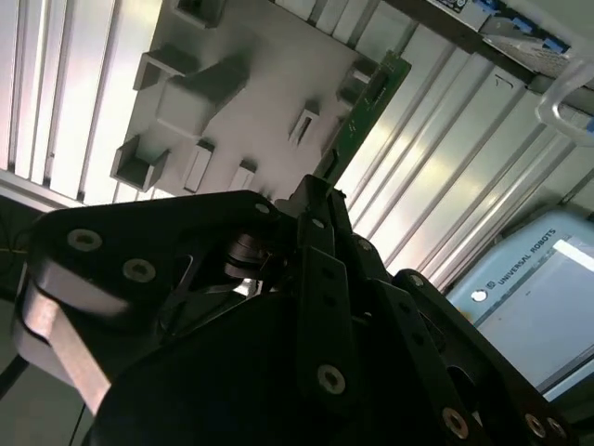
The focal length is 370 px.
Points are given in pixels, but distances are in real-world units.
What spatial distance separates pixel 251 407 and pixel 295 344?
0.014 m

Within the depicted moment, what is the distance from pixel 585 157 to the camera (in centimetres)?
36.3

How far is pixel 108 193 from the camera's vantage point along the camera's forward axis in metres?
0.421

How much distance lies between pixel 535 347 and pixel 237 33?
503 mm

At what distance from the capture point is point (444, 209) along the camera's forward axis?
40.2 cm

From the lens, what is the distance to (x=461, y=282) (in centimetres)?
41.9

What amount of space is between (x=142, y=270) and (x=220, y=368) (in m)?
0.026

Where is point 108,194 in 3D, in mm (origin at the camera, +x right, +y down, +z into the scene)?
(-216, -30, 422)

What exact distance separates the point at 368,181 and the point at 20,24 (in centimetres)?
36.3

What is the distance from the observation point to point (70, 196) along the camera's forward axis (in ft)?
1.397

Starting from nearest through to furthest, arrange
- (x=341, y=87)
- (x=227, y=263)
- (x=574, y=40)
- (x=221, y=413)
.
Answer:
(x=221, y=413)
(x=227, y=263)
(x=574, y=40)
(x=341, y=87)

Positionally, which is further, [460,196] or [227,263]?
[460,196]

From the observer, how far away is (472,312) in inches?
16.95

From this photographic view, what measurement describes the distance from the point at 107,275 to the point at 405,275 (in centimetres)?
9.0

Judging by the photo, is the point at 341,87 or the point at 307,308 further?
the point at 341,87

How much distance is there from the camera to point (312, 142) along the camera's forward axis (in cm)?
36.5

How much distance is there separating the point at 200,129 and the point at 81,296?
17.4 cm

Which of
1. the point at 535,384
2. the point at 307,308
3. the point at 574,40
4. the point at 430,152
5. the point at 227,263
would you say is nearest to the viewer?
the point at 307,308

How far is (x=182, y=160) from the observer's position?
15.12 inches

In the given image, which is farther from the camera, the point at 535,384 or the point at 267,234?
the point at 535,384

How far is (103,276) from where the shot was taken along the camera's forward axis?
6.9 cm

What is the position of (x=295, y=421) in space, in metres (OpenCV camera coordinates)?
(0.000, 0.035, 0.063)

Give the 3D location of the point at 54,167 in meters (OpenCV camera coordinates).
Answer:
(-0.271, -0.059, 0.408)
